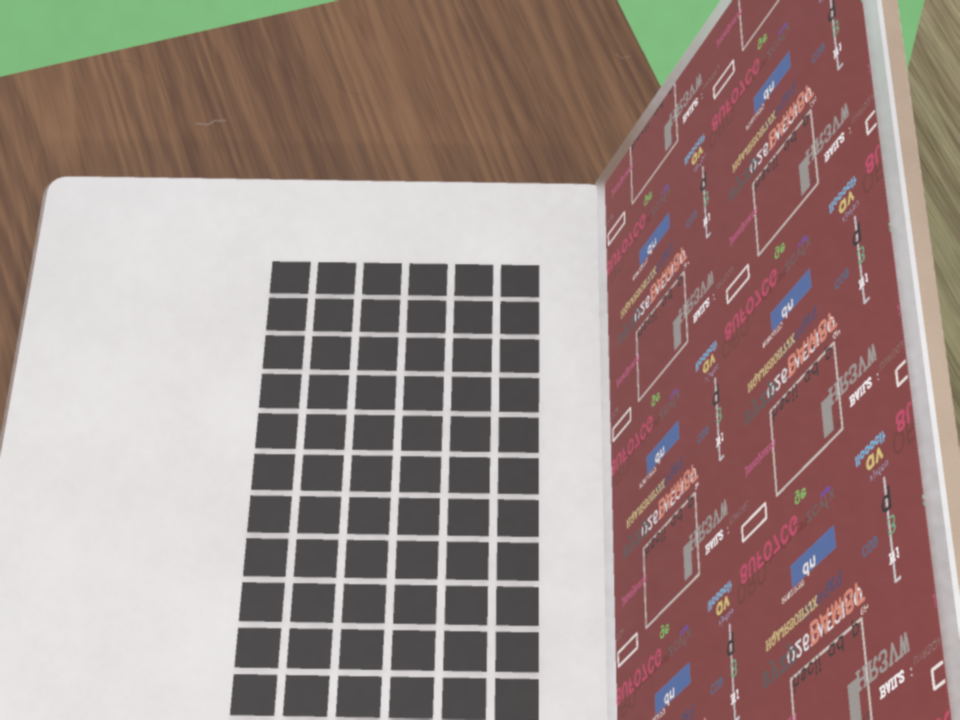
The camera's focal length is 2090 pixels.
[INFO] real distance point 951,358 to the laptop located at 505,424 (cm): 48
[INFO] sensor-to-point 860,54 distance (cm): 68
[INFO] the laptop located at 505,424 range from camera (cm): 82
